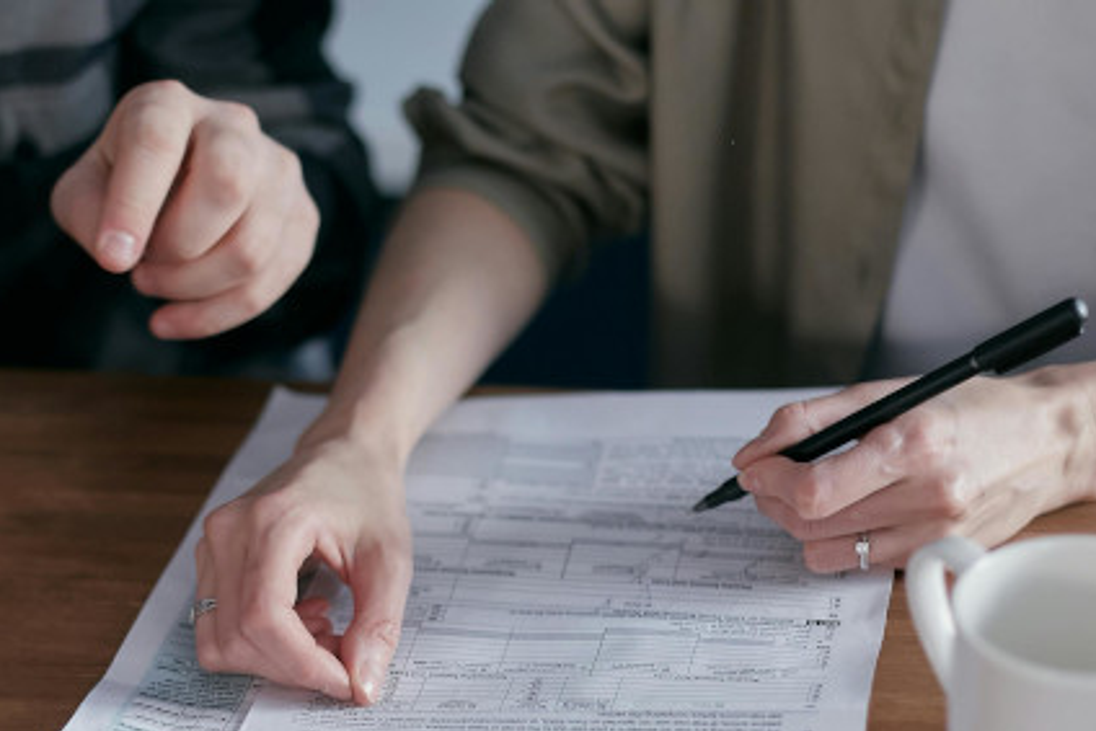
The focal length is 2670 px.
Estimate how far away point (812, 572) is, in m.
0.868
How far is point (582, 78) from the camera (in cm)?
108.0
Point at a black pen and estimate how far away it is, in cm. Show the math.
Pixel: (939, 380)
Opposite edges: (696, 504), (1084, 308)
Size in the image = sqrt((1084 - 696)^2 + (504 - 308)^2) = 435 px
True size ≈ 13.5 cm
Distance = focal length * true size / size in the image = 2670 * 13.5 / 435 = 82.9 cm
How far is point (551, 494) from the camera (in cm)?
94.1
